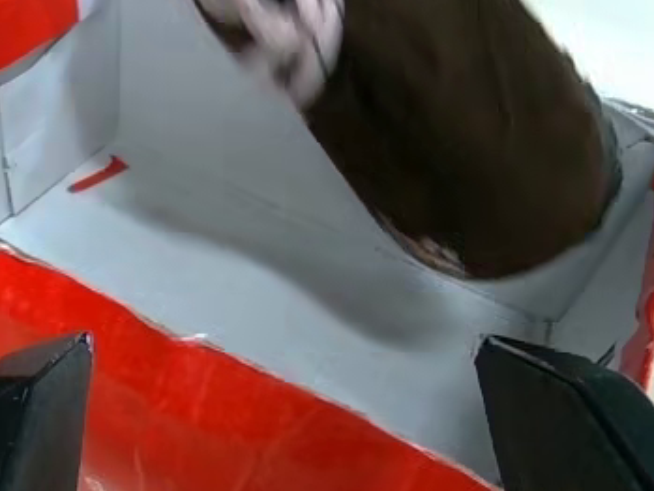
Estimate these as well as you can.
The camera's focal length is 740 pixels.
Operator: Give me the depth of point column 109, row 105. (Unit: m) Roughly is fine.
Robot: 0.28
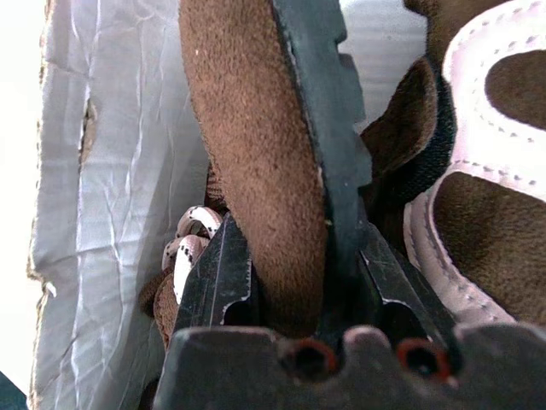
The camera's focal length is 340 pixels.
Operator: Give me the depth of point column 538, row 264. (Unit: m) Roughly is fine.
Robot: 0.07
